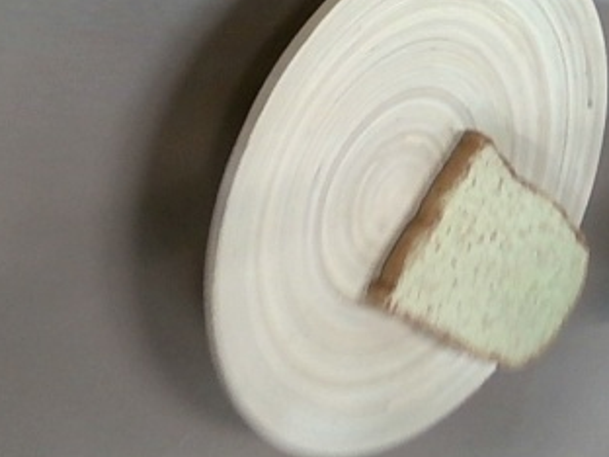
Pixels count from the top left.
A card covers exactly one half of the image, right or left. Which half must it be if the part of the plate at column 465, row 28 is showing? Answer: Left
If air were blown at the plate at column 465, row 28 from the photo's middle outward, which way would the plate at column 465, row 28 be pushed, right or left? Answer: Right
